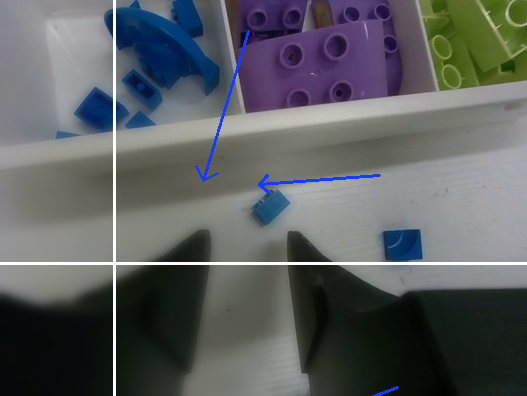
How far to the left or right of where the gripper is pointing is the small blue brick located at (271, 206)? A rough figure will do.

right: 0.01 metres

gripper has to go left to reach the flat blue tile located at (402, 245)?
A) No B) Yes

A

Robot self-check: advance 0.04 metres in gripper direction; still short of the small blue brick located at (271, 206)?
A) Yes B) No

B

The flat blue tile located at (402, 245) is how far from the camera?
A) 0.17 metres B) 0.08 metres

A

